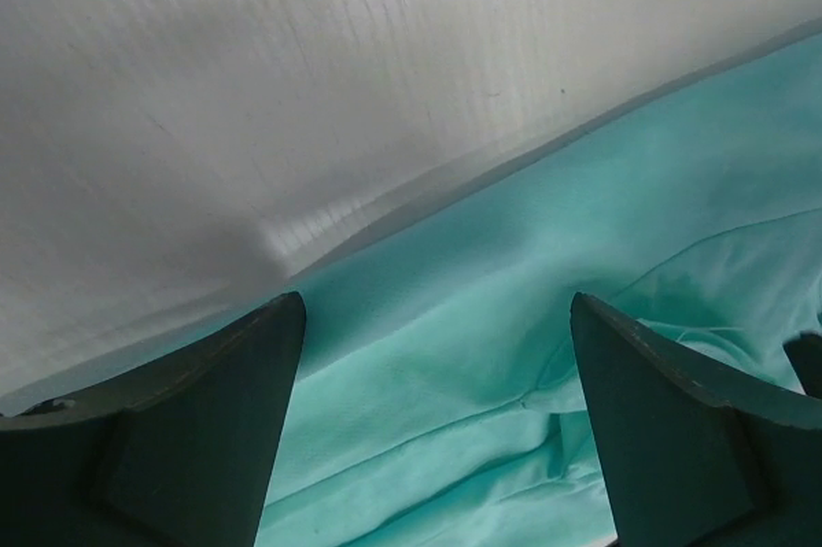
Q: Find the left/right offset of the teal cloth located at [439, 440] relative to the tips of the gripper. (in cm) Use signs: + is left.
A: -0.5
